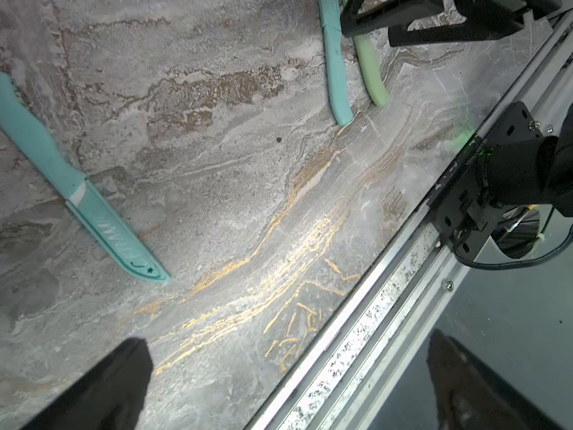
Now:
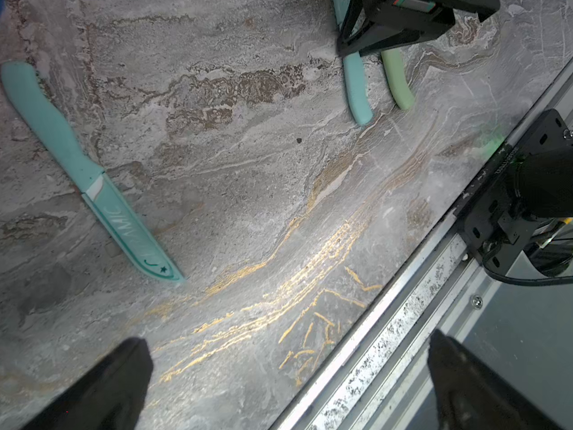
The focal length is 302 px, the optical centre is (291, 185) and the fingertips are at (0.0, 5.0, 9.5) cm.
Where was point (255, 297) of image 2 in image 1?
[240, 291]
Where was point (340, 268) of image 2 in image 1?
[320, 260]
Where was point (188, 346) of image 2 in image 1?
[177, 341]
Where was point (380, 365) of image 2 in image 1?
[359, 348]
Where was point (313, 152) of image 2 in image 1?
[293, 151]
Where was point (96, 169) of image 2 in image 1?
[79, 176]
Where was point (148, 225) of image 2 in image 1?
[133, 228]
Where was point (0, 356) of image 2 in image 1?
out of view
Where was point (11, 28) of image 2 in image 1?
out of view
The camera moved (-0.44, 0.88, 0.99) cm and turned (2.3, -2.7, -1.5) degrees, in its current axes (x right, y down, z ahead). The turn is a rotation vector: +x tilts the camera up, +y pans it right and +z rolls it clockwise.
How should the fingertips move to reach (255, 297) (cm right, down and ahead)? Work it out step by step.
In image 1: (240, 291)
Lens distortion: small
With the camera's turn undone = (240, 291) rotated by (-2.3, 2.7, 1.5) degrees = (251, 303)
Parallax in y = 303 - 297 = 6 px, too small to triangulate
Depth: about 22.8 cm
Right of the camera: about -2.7 cm
Down from the camera: about 7.9 cm
From the fingertips = (right, down, depth) - fingertips = (-2.7, 7.9, 22.8) - (0.0, 5.0, 9.5) = (-2.7, 2.9, 13.3) cm
Between the fingers? no
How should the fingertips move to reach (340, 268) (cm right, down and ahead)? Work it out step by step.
In image 1: (320, 260)
Lens distortion: small
With the camera's turn undone = (320, 260) rotated by (-2.3, 2.7, 1.5) degrees = (333, 274)
Parallax in x = 333 - 340 = -7 px, too small to triangulate
Depth: about 25.2 cm
Right of the camera: about 4.0 cm
Down from the camera: about 6.5 cm
From the fingertips = (right, down, depth) - fingertips = (4.0, 6.5, 25.2) - (0.0, 5.0, 9.5) = (4.0, 1.5, 15.7) cm
Between the fingers? no
